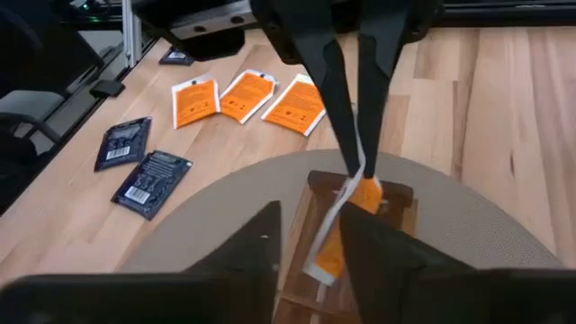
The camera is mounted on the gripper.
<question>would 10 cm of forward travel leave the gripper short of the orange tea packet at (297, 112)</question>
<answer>Yes</answer>
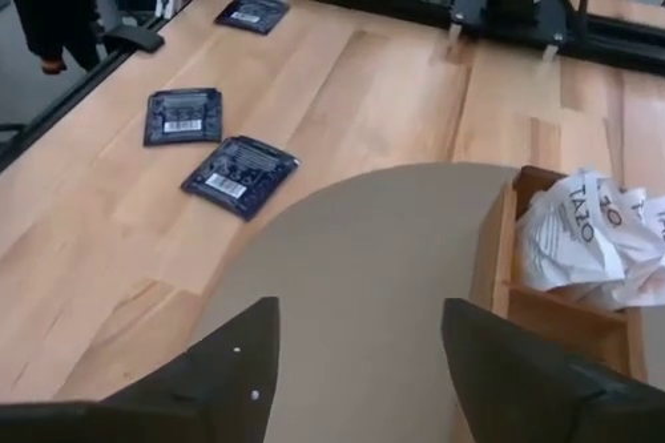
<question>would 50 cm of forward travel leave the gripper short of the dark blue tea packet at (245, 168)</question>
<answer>No</answer>
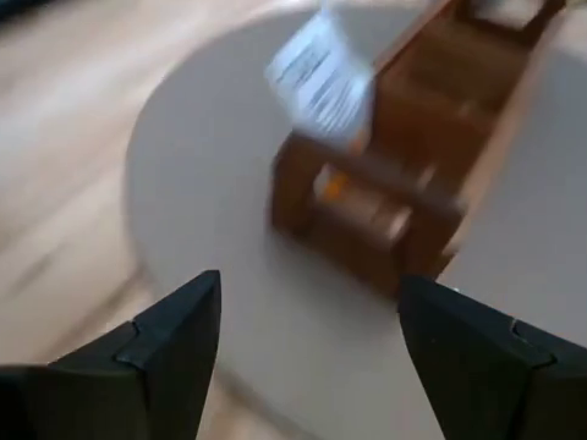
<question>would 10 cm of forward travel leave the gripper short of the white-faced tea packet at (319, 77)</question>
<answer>No</answer>
